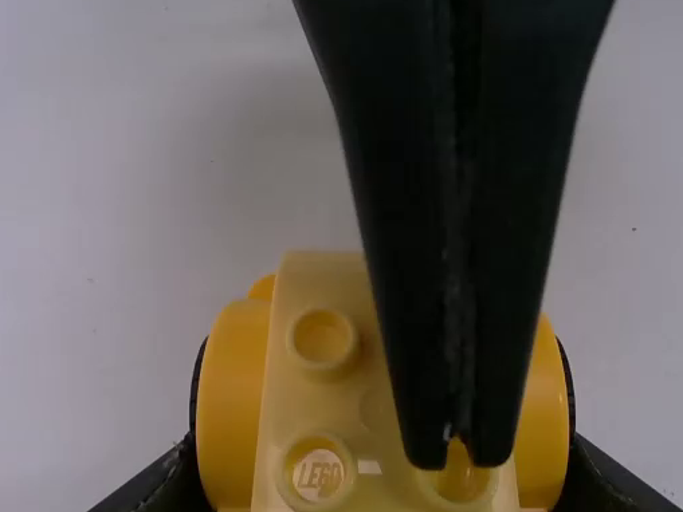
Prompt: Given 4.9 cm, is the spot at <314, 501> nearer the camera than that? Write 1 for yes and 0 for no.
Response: 0

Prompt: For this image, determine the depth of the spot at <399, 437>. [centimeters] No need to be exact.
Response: 7 cm

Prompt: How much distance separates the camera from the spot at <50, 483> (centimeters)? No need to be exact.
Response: 10 cm

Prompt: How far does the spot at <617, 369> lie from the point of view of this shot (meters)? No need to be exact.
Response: 0.11 m

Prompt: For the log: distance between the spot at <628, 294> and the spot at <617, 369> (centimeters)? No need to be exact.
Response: 2 cm

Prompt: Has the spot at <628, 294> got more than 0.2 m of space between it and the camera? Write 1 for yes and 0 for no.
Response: 0

